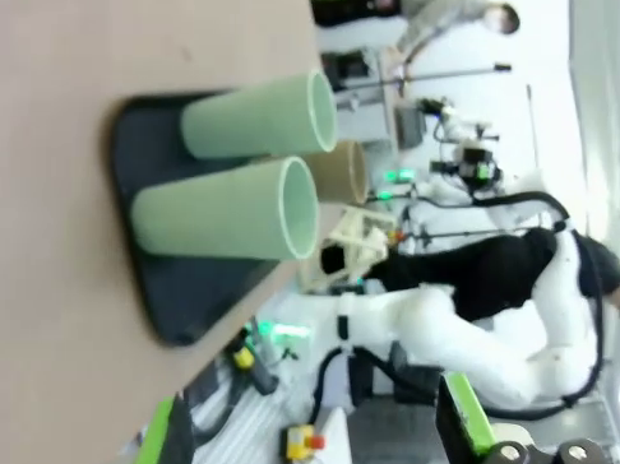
**Question:** How much is the width of the green cup at column 280, row 116?
**Answer:** 7.1 cm

**Question:** Estimate depth: the black tray.
**Answer:** 50.5 cm

**Question:** Please, the length of the green cup at column 280, row 116?
**Answer:** 17.4 cm

**Question:** What depth does the camera see the brown cup at column 339, row 170 at?
**Answer:** 57.4 cm

